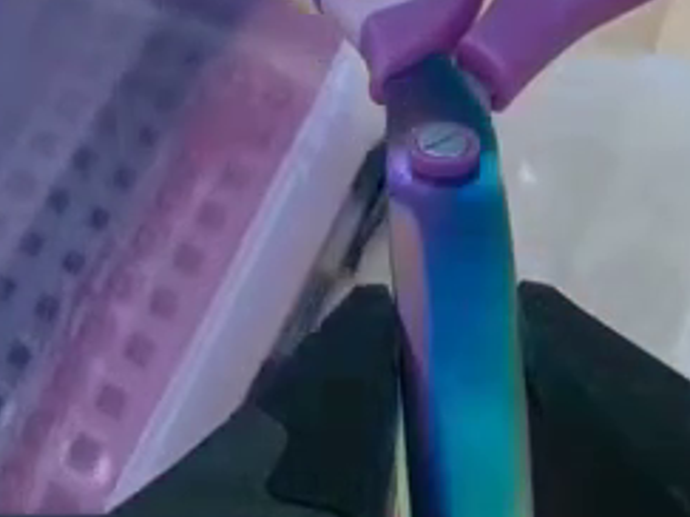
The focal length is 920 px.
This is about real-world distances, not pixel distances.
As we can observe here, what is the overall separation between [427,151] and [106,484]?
0.202 meters

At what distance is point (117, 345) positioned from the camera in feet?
0.981

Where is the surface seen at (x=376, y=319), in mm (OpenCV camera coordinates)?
(3, 6, 96)

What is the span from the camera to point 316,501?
0.062 m

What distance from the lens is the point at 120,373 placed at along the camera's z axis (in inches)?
11.66

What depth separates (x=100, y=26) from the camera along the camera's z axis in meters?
0.338

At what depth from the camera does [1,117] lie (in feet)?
1.071

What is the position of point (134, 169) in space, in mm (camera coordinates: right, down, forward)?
(-73, -32, 320)

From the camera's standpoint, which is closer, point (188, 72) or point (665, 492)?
point (665, 492)

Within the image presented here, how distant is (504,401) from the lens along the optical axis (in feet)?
0.297

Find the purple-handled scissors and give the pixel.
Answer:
(458, 163)

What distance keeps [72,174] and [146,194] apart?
0.091 feet

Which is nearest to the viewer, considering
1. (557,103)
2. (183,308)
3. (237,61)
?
(557,103)

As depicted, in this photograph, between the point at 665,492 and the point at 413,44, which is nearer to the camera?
the point at 665,492

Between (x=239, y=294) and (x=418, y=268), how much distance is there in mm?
166

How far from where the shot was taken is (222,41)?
0.331 metres

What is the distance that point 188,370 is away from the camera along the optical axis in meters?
0.261

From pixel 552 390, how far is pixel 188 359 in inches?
7.40
